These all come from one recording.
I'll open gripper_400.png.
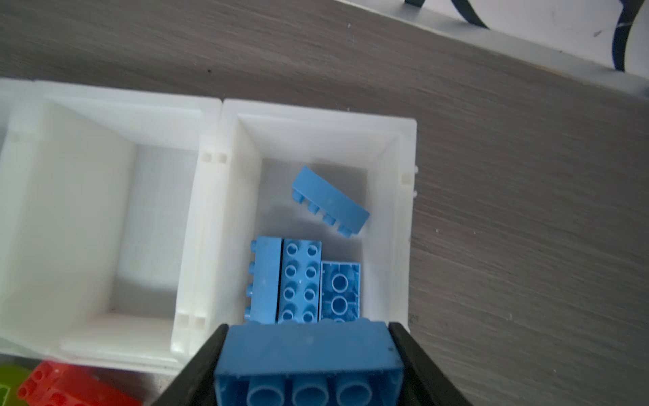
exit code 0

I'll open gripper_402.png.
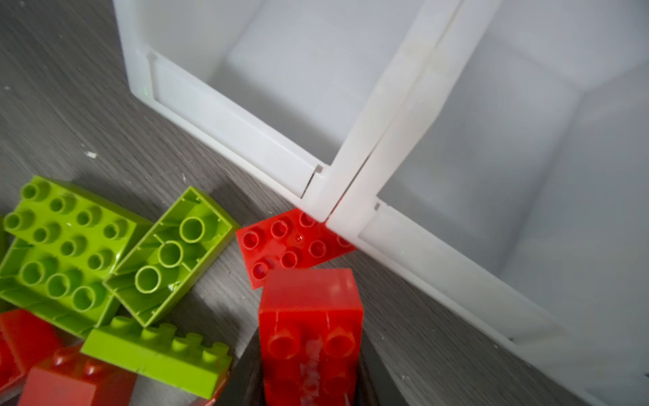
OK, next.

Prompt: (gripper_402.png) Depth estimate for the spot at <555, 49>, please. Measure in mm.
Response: around 150 millimeters

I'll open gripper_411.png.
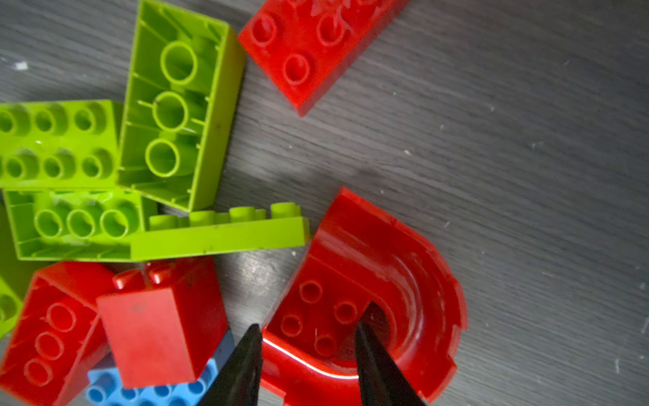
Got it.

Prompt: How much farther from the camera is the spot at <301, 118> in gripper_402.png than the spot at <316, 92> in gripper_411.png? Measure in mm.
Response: 63 millimeters

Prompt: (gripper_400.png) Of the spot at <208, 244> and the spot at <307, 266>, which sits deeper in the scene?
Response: the spot at <307, 266>

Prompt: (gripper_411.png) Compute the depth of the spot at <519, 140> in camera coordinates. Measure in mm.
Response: around 97 millimeters

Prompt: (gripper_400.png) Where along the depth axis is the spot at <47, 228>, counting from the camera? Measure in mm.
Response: around 146 millimeters

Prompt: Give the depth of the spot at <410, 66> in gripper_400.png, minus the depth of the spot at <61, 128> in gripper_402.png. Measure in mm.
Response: 86 millimeters

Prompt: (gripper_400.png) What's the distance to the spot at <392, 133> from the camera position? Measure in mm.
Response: around 138 millimeters

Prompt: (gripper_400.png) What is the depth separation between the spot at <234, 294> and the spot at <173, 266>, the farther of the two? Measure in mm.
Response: around 41 millimeters

